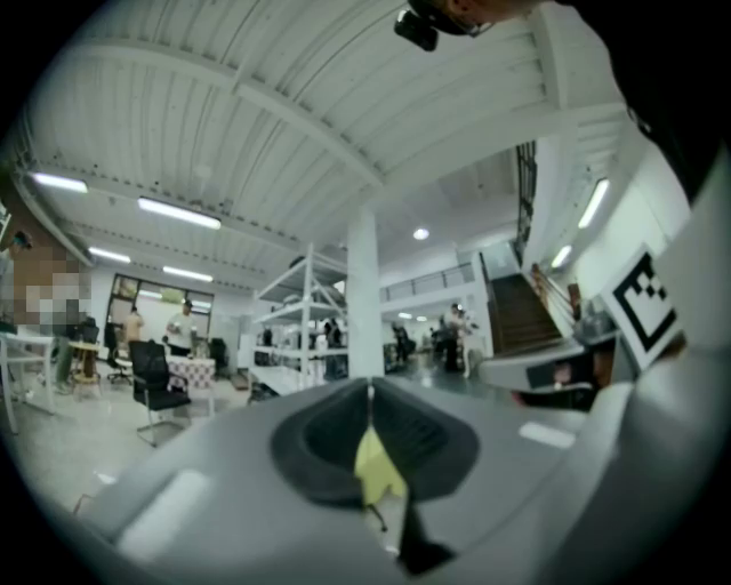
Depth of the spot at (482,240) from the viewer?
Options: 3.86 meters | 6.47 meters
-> 6.47 meters
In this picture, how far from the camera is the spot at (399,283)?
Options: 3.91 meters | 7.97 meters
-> 7.97 meters
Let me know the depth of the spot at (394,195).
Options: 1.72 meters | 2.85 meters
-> 1.72 meters
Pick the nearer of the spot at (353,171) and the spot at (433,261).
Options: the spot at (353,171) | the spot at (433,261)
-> the spot at (353,171)
